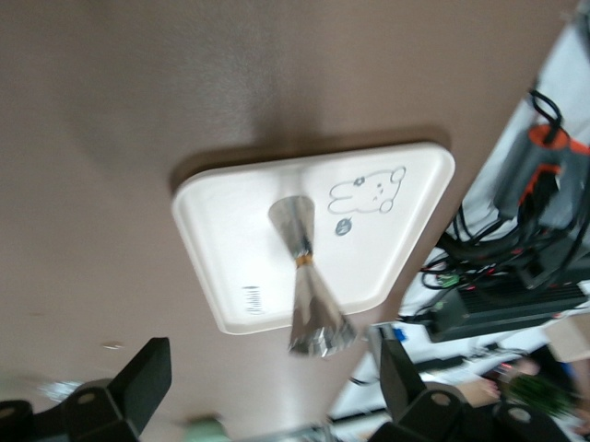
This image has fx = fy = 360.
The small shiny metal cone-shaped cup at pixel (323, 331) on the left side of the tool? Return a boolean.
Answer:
false
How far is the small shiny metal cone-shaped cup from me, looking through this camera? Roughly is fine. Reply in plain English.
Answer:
The estimated depth of the small shiny metal cone-shaped cup from the camera is 22 cm.
